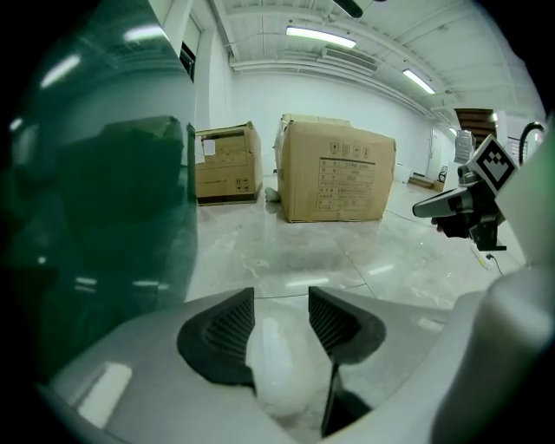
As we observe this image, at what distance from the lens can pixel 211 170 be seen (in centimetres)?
79.1

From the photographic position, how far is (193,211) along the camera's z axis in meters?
0.383

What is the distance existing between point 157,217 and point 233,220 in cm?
49.2

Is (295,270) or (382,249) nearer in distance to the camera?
(295,270)

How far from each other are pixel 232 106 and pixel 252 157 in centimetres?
247.7

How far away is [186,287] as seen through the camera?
0.274 m

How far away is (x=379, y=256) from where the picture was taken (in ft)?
1.291

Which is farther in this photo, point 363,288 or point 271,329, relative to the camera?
point 363,288

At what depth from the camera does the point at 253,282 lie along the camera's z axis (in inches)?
12.77

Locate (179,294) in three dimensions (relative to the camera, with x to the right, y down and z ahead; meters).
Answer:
(-0.223, 0.155, 0.227)

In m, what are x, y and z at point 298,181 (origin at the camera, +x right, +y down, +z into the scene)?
(0.079, -0.180, 0.530)

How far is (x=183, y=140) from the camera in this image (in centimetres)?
24.3

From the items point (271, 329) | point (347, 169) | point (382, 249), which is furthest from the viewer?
point (347, 169)

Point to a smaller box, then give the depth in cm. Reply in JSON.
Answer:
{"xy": [225, 163], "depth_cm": 77.6}

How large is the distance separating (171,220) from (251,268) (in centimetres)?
24.3

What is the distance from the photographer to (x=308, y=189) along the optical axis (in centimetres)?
54.7

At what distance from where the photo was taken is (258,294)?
0.957ft

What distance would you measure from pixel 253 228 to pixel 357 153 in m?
0.563
